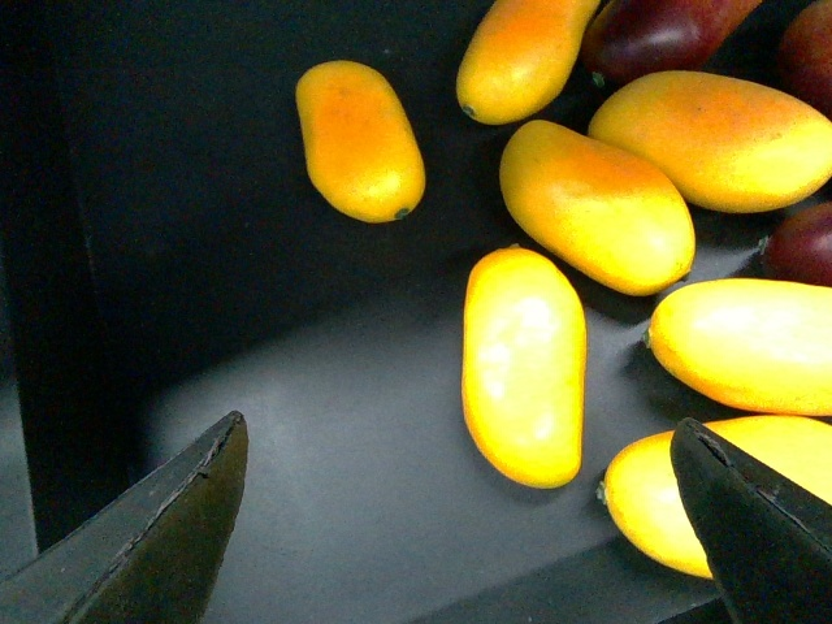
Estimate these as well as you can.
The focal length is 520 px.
Work out how far the gripper fingertips are from the bright yellow mango at x=523, y=367.
142 mm
fingers to the orange-yellow mango at x=596, y=200 how far
194 mm
distance from fingertips to the pale yellow neighbour?
182 mm
